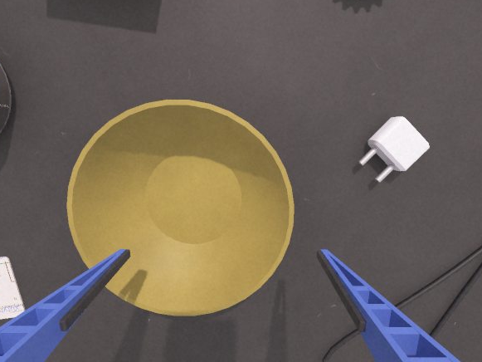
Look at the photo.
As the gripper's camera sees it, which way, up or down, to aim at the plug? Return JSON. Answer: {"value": "up"}
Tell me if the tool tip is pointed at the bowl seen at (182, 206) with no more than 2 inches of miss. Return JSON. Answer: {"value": true}
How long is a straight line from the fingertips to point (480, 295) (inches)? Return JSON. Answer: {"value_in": 9.4}
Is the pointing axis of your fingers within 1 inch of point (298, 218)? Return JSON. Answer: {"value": false}
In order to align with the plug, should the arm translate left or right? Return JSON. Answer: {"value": "right"}
